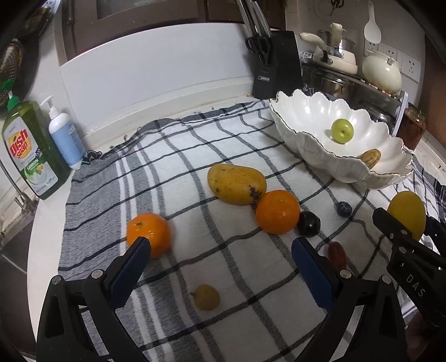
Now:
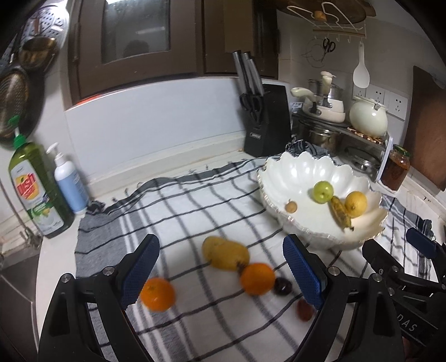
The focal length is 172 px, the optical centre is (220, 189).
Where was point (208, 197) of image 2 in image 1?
[215, 132]
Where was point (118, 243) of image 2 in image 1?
[112, 187]
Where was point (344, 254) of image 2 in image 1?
[369, 196]
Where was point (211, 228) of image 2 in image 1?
[218, 160]
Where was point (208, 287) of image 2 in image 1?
[214, 225]
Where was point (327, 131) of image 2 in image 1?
[339, 80]
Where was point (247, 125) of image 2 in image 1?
[255, 70]
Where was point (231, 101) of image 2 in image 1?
[237, 46]
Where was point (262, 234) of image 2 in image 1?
[279, 166]
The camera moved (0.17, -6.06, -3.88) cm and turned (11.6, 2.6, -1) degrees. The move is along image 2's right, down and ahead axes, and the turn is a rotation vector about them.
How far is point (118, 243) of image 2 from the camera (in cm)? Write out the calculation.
Same point in image 1: (112, 187)
Lens distortion: too large to triangulate
Depth by eye ≈ 26.6 cm
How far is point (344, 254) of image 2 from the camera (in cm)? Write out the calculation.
Same point in image 1: (369, 196)
Lens distortion: too large to triangulate
Depth by eye ≈ 22.9 cm
